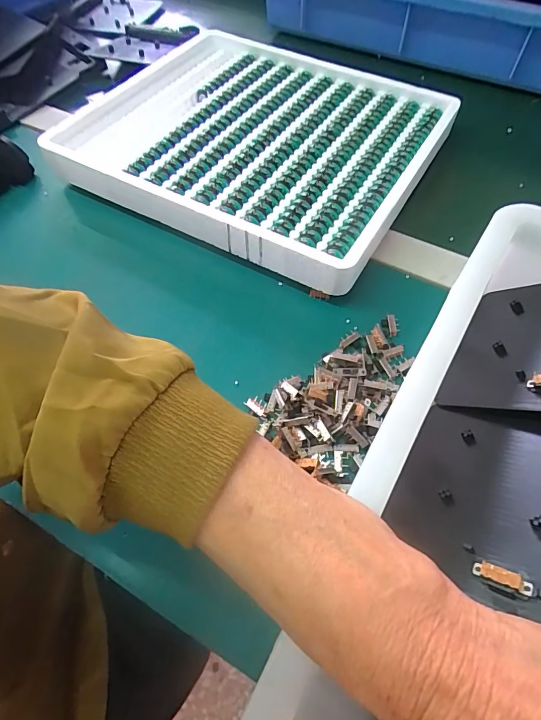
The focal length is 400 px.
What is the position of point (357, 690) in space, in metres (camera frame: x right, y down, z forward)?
(0.028, 0.107, 0.130)

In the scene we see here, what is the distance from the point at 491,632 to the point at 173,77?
551mm

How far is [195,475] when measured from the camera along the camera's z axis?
0.144 meters

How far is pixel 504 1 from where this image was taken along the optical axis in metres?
0.429

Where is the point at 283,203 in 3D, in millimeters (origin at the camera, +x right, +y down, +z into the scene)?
(11, -132, 338)

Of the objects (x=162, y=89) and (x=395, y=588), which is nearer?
(x=395, y=588)

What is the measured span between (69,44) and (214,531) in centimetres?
65.7

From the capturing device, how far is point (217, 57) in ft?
1.584

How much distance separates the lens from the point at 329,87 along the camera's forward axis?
0.442 m

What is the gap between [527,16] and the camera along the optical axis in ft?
1.391

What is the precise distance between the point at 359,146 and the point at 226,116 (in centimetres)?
14.0

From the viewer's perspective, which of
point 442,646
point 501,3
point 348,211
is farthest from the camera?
point 501,3

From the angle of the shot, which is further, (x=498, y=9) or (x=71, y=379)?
(x=498, y=9)

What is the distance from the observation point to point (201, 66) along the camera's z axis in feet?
1.549

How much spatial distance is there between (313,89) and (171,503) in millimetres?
467

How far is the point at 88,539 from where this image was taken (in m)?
0.240

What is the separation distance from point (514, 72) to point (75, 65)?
0.533 metres

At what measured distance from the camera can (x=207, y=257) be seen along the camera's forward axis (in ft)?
1.159

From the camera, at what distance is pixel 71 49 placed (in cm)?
52.3

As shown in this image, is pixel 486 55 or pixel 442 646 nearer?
pixel 442 646

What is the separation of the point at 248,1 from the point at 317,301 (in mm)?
595

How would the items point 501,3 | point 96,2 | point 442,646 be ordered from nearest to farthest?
point 442,646, point 501,3, point 96,2

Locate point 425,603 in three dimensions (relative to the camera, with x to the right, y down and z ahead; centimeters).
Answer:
(5.2, 8.2, 13.5)
